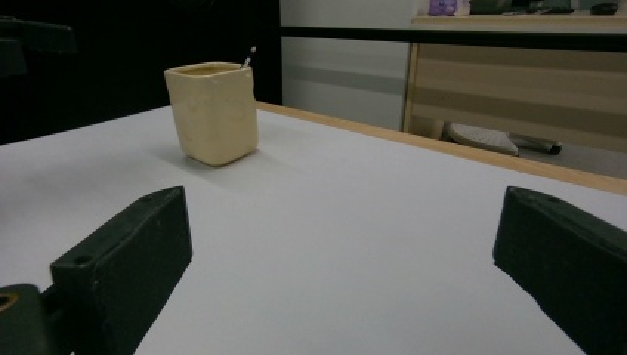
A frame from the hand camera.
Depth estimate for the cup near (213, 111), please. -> 358mm
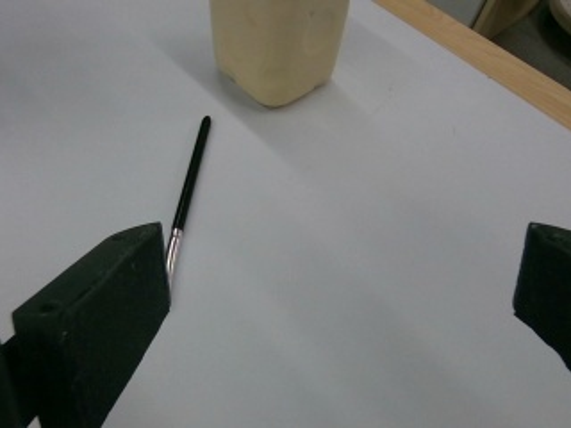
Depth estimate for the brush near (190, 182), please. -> 266mm
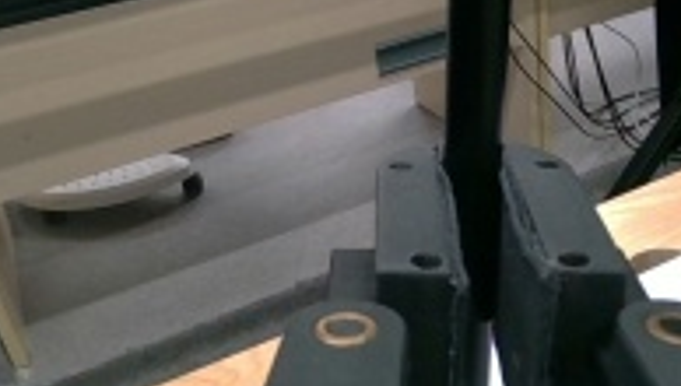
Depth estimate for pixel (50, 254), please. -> 1784mm
